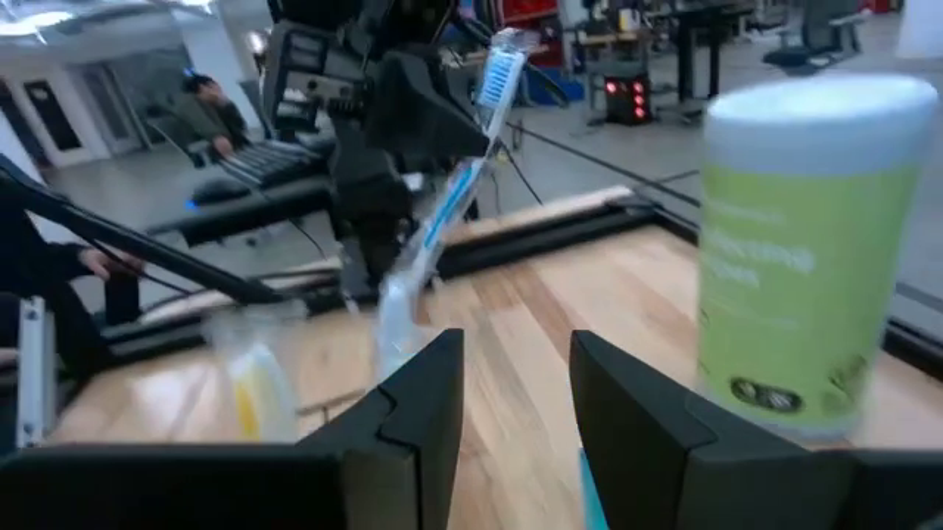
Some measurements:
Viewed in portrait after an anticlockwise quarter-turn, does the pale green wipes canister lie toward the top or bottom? top
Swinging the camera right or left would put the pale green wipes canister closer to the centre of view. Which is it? right
